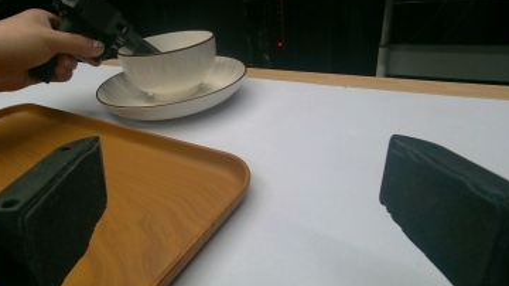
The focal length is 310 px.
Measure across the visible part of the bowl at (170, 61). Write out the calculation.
Actual size ~ 10.0 cm
Edges: (126, 76), (213, 57)
Apparent size = sqrt((213 - 126)**2 + (76 - 57)**2) = 89 px
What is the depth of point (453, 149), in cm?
22.2
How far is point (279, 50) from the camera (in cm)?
179.3
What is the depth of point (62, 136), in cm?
32.7
